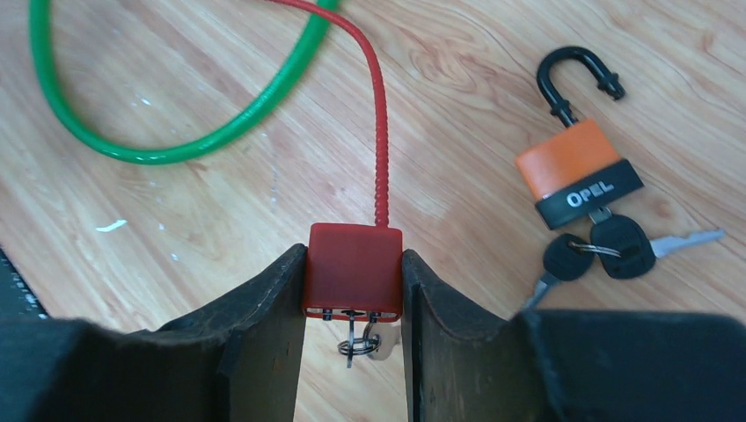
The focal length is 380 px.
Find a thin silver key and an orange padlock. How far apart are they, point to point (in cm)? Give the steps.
Thin silver key: pixel (669, 243), depth ≈ 18.5 cm
Orange padlock: pixel (579, 176), depth ≈ 18.2 cm
Gap across the image ≈ 5.8 cm
Depth gap = 18.5 - 18.2 = 0.3 cm
Straight-line distance = sqrt(gap across the image^2 + depth gap^2) = sqrt(5.8^2 + 0.3^2) = 5.8 cm
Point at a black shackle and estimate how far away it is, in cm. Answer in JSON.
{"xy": [566, 53], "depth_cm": 19.8}
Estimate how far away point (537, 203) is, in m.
0.19
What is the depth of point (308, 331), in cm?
25.2
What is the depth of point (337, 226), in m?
0.13
